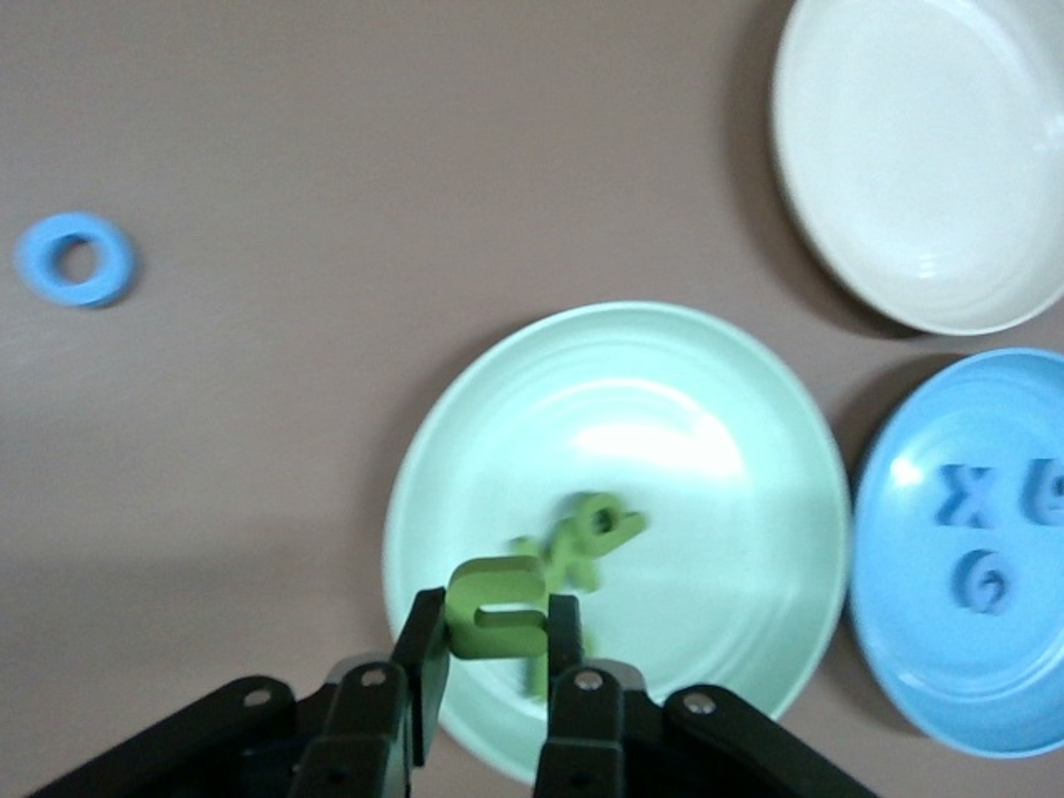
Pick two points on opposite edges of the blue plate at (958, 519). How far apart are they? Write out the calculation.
Actual span: about 18.2 cm
Edge pixels: (957, 363), (957, 747)
Span in pixels = 747 - 363 = 384 px
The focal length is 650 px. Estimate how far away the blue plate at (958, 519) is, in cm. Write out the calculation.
Depth = focal length * actual span / span in pixels = 650 * 18.2 / 384 = 30.8 cm
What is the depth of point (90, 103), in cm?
23.6
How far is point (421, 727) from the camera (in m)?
0.128
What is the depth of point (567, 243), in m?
0.281
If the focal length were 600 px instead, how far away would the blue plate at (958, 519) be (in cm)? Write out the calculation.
Depth = focal length * actual span / span in pixels = 600 * 18.2 / 384 = 28.4 cm
